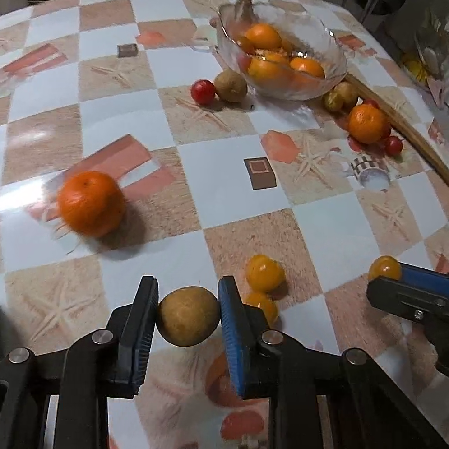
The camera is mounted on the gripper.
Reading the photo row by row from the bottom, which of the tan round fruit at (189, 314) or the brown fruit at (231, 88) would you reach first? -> the tan round fruit
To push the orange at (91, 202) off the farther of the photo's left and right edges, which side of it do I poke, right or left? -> left
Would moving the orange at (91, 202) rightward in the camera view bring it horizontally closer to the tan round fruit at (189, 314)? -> yes
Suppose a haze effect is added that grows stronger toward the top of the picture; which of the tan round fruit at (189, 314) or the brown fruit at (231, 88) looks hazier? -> the brown fruit
